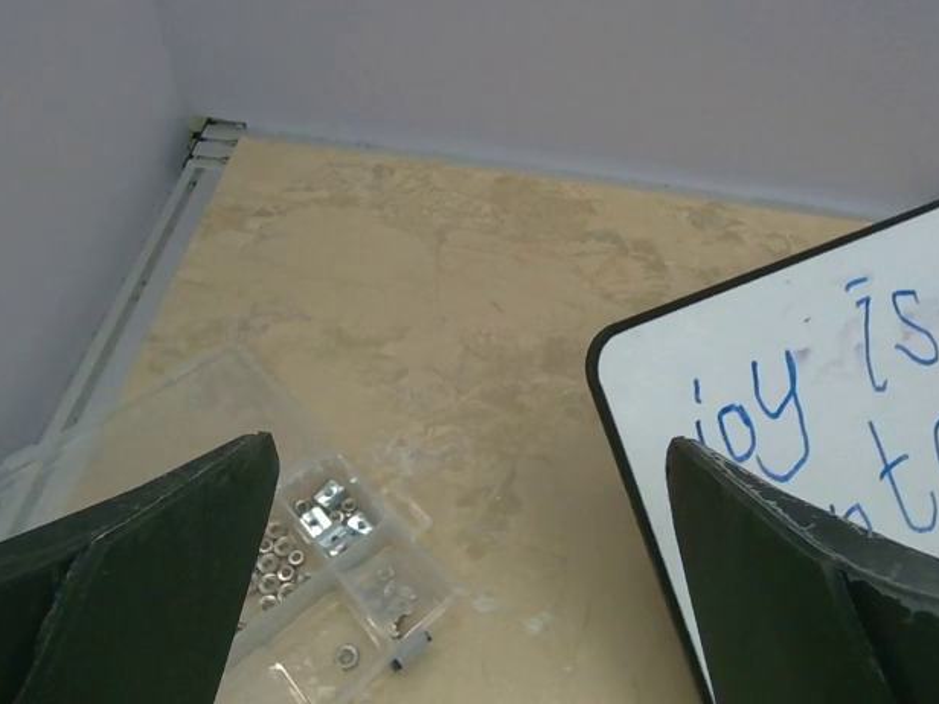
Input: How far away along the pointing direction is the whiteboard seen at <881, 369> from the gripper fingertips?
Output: 0.182m
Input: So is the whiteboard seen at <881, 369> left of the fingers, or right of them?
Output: Right
